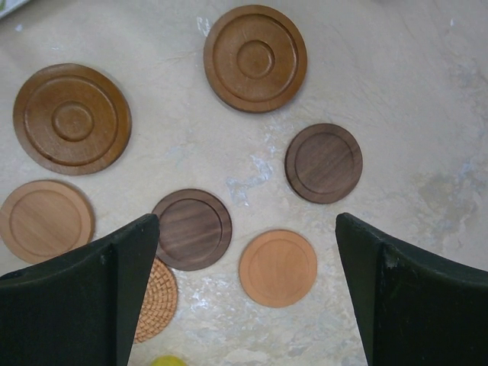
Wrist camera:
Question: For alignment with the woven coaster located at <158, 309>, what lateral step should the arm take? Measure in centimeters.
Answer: left by 9.9

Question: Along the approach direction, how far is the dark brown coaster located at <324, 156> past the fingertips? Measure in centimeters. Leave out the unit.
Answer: 15.4

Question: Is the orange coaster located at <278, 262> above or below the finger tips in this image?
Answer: below

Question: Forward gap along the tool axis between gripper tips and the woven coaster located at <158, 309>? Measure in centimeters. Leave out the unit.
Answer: 1.9

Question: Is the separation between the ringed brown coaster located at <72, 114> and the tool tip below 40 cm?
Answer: yes

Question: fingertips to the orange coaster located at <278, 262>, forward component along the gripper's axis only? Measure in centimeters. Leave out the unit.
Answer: 6.4

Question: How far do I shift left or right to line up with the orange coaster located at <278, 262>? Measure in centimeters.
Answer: right by 3.5

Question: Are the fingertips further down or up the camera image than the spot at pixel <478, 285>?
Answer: up

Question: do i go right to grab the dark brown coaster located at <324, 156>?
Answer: yes

